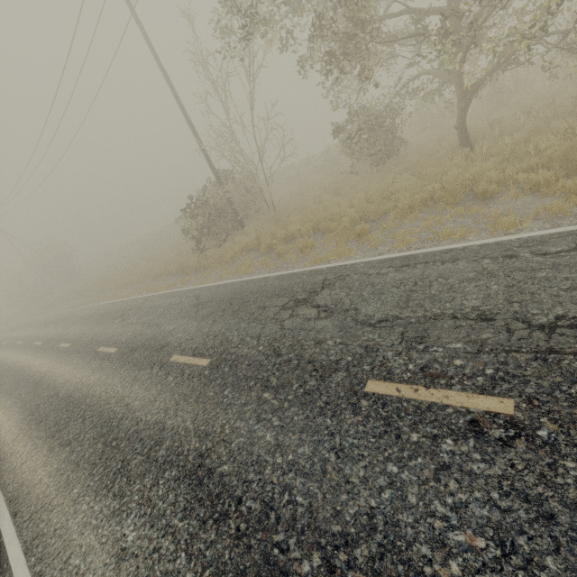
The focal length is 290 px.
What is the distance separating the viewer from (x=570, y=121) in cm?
845

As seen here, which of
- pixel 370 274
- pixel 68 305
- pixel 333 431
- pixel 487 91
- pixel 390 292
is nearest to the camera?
pixel 333 431

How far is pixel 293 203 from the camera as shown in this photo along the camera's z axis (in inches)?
607

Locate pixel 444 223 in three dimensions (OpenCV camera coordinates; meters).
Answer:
(3.79, -1.59, 7.04)

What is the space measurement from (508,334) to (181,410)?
502cm

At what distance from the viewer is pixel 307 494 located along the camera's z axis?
294 centimetres

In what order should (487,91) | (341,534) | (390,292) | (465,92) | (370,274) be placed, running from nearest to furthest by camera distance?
(341,534), (390,292), (370,274), (465,92), (487,91)

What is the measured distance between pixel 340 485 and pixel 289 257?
746 cm

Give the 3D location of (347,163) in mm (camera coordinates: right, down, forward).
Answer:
(4212, -8906, 20578)

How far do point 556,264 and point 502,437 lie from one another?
9.48 feet

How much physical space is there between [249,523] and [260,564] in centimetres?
38

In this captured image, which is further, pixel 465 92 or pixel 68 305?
pixel 68 305

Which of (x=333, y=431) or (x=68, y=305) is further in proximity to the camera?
(x=68, y=305)

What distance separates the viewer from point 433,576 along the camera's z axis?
2.09 metres

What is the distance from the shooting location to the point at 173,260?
18.7 meters

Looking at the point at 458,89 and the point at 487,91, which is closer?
the point at 458,89

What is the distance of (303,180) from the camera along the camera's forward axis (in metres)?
21.9

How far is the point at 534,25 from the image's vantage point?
5859 mm

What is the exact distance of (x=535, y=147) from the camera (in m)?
7.35

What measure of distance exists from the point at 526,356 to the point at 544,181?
5.09 metres

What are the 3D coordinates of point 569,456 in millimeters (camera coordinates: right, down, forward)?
(2219, 1328, 2279)

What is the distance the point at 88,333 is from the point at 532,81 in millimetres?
23761

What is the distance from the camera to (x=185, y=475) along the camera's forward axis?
152 inches
